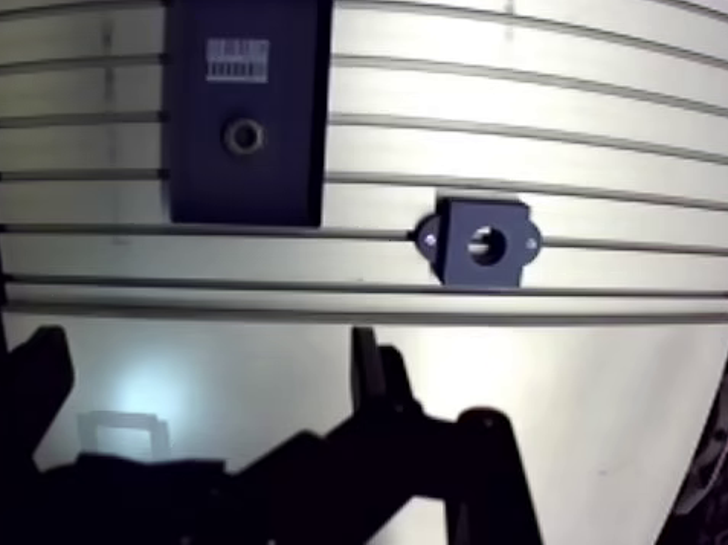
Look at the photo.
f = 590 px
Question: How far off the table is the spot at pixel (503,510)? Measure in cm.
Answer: Approx. 42.1 cm.

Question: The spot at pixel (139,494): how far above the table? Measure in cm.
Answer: Approx. 41.4 cm.

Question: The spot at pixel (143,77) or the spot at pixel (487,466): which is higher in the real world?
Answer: The spot at pixel (487,466).

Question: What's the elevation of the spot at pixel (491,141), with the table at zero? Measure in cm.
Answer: Approx. 0.0 cm.

